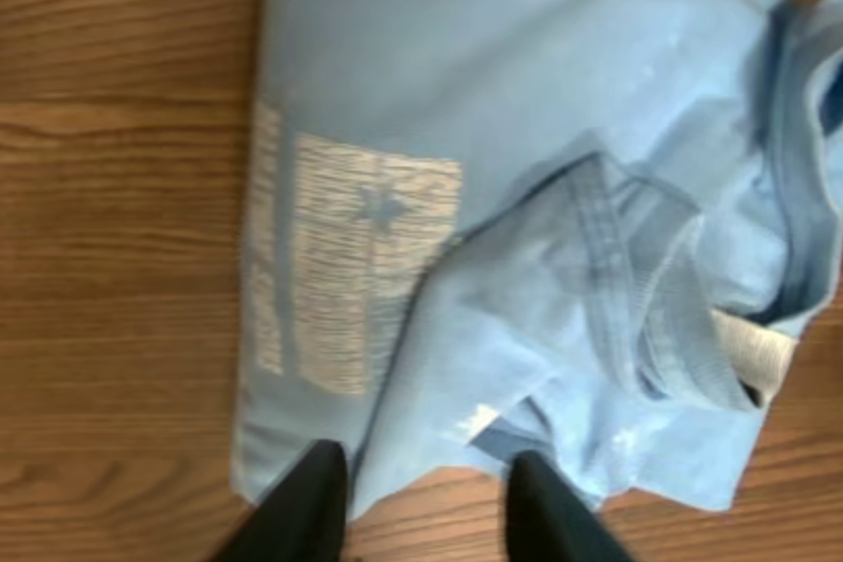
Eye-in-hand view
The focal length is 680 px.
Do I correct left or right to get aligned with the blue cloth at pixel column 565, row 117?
right

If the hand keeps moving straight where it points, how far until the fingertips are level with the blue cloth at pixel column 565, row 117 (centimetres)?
13.4

